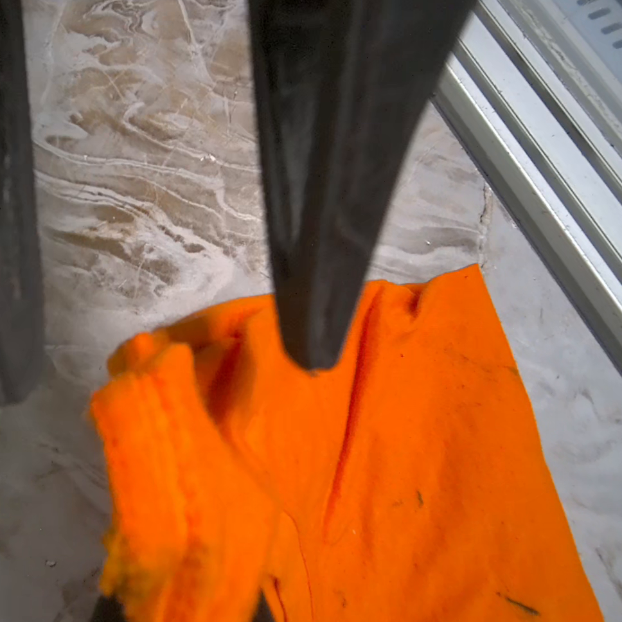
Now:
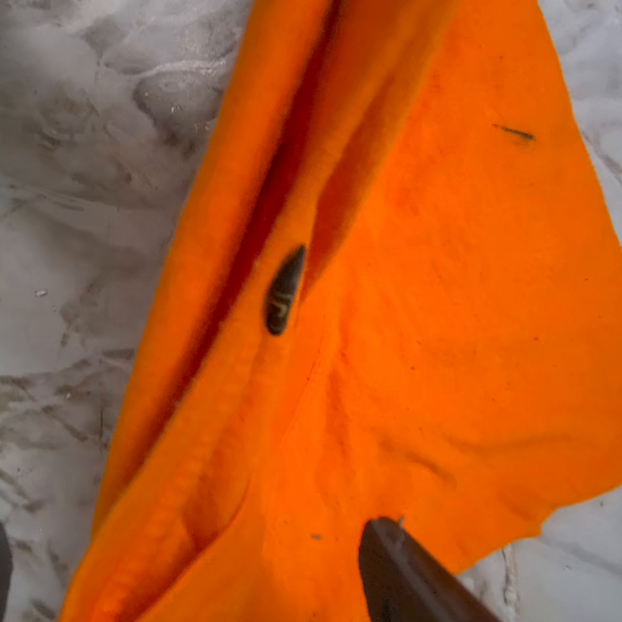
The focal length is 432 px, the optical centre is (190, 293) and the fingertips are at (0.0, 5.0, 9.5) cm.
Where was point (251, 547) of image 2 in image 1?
out of view
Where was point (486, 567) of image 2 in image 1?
out of view
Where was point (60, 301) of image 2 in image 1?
[65, 577]
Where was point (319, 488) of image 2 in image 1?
out of view
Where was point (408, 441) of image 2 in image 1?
out of view
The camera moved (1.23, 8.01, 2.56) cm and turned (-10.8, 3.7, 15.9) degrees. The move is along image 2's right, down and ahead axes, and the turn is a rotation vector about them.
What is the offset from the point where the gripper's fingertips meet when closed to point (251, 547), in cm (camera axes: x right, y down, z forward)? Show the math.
Same point in image 1: out of view, so can't triangulate
Depth: about 14.3 cm
Right of the camera: about 2.0 cm
Down from the camera: about 7.8 cm
Offset = (right, down, depth) - fingertips = (2.0, 7.8, 14.3) - (0.0, 5.0, 9.5) = (2.0, 2.8, 4.8) cm
Between the fingers? no
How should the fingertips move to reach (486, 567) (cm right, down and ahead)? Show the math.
Same point in image 1: out of view, so can't triangulate
Depth: about 15.5 cm
Right of the camera: about 10.6 cm
Down from the camera: about 9.2 cm
Offset = (right, down, depth) - fingertips = (10.6, 9.2, 15.5) - (0.0, 5.0, 9.5) = (10.6, 4.2, 6.0) cm
Between the fingers? no
